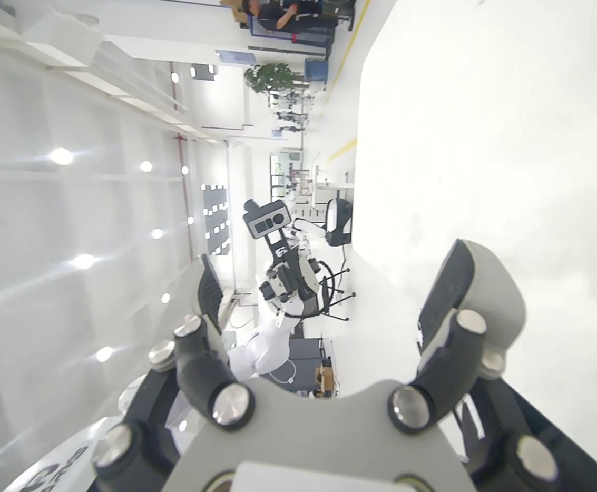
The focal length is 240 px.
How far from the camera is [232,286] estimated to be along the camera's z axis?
7.225m

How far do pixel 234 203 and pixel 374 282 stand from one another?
5.493 meters

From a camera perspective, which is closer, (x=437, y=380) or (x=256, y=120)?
(x=437, y=380)

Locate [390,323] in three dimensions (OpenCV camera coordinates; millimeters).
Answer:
(820, 684, 2011)

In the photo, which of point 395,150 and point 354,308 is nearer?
point 395,150

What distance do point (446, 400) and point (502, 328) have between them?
1.22 inches

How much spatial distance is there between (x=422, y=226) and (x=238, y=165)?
23.118 ft

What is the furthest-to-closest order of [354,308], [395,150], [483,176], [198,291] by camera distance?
[354,308], [395,150], [483,176], [198,291]

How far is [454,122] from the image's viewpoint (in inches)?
11.46

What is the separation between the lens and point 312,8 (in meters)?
3.588

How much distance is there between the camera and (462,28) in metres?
0.277

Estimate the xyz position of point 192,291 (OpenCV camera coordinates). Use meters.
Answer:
(-0.042, 0.018, 0.101)

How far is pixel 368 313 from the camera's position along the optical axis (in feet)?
8.606

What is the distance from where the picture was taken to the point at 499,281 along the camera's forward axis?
73 millimetres

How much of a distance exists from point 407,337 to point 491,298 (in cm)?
192.2

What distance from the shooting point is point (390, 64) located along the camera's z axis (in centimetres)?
50.3

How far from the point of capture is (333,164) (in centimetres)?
430.1

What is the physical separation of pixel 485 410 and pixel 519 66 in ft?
1.000

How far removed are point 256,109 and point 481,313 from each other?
7.314m

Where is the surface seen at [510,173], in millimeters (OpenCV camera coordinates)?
(213, -73, 211)

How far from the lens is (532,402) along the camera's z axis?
194 millimetres

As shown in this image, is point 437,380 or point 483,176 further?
point 483,176

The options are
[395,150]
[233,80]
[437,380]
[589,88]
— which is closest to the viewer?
[437,380]
